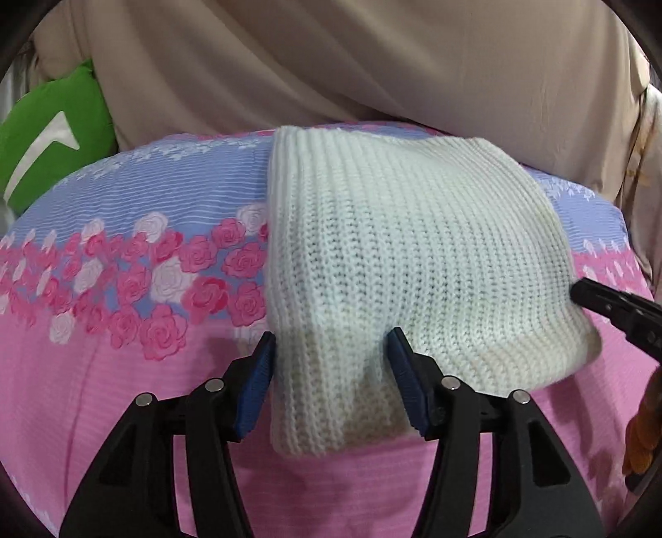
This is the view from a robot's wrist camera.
sensor-to-point <255, 217> distance:
20.4 cm.
nearer item, the folded white knit garment located at <414, 257> vs the beige curtain located at <372, 62>:
The folded white knit garment.
distance from the folded white knit garment located at <414, 257> to point <420, 260>:
0.4 cm.
range to point <340, 482>:
9.6 cm.
extra camera distance point <480, 161> compared to point <420, 260>:
6.6 cm.
direct distance point <480, 161>–the beige curtain located at <372, 62>:
21.8 cm.
estimated depth of point <281, 483>:
9.3 cm.
point <331, 415> distance from lens:
9.2 cm.
